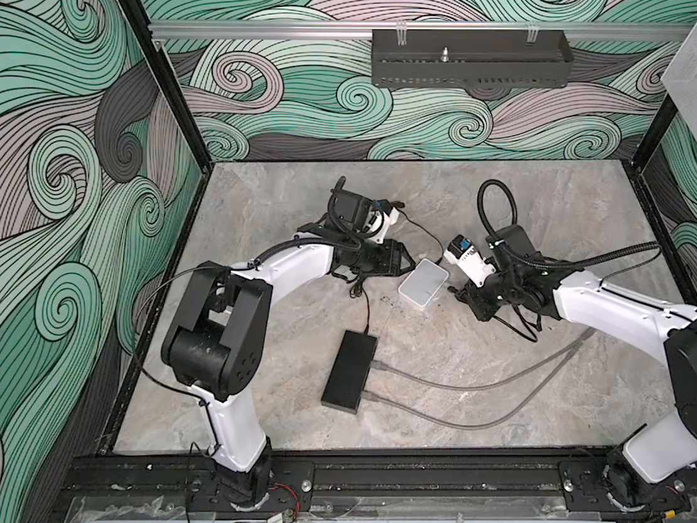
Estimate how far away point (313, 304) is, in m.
0.97
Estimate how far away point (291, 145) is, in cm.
124.8
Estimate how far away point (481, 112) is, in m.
1.19
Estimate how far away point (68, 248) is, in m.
0.78
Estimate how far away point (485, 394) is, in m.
0.84
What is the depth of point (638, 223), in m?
1.13
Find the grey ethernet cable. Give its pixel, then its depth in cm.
(380, 365), 87.1 cm
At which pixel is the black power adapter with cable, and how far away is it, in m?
(356, 291), 0.984 m
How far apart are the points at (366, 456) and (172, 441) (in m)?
0.34
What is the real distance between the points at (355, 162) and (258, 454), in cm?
78.1
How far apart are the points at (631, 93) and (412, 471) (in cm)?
98.2
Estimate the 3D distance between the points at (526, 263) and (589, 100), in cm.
63.9
